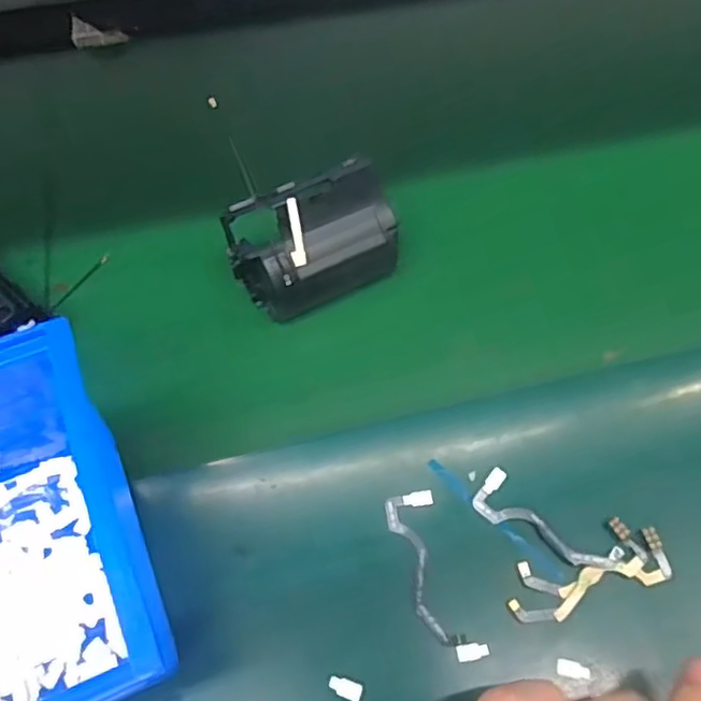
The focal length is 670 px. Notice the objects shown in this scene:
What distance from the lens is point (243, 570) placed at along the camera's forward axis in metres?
0.237

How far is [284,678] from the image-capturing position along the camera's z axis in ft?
0.728

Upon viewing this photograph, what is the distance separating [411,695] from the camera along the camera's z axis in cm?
22.0

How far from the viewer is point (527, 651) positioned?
0.742 ft

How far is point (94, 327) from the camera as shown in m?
0.294

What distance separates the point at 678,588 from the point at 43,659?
0.216m

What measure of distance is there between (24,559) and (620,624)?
207mm

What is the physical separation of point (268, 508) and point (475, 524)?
7.6 centimetres

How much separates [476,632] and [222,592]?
88 mm

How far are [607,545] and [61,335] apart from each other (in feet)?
0.652

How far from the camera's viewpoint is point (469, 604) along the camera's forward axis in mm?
233

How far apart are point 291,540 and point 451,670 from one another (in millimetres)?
68

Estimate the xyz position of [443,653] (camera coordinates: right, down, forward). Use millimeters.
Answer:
(31, 100, 225)

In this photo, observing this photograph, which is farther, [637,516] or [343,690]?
[637,516]

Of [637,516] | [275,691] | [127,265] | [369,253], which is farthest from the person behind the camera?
[127,265]

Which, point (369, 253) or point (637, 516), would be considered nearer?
point (637, 516)

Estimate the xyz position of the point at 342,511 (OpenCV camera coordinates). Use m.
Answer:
(-0.003, 0.059, 0.248)

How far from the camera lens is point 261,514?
246 mm

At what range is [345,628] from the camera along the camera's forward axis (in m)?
0.230

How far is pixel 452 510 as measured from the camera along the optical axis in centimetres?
24.8

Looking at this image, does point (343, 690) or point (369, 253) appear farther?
point (369, 253)

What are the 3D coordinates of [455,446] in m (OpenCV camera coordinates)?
(0.041, 0.037, 0.259)

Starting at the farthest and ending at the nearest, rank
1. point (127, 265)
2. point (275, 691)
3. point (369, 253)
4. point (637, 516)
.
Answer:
1. point (127, 265)
2. point (369, 253)
3. point (637, 516)
4. point (275, 691)
